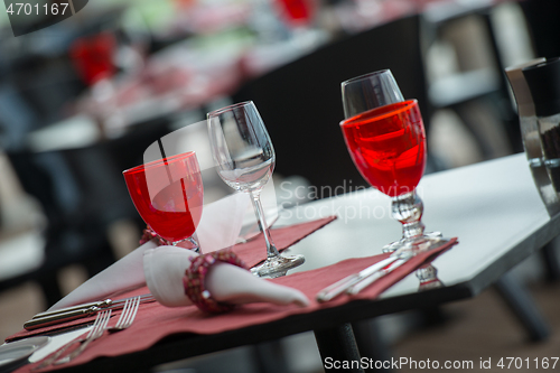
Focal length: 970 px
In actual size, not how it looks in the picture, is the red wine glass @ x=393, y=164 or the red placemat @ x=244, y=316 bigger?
bigger is the red placemat
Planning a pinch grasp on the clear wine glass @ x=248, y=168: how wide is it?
That'd be about 57 mm.
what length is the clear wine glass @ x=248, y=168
Estimated 181 mm.
